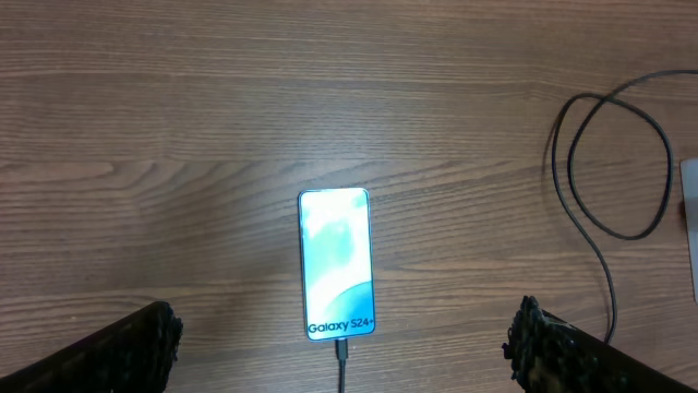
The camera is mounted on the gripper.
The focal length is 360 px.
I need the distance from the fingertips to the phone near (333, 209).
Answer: 0.285 m.
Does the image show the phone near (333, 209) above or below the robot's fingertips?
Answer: Above.
